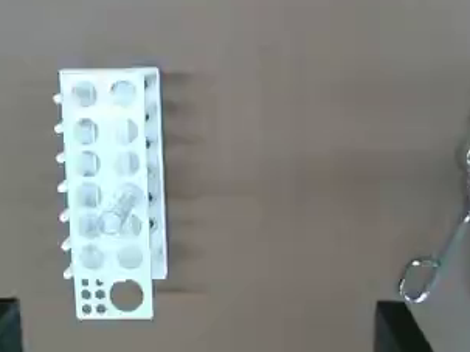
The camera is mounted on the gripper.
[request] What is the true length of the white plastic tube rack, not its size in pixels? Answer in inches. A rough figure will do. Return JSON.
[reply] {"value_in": 9}
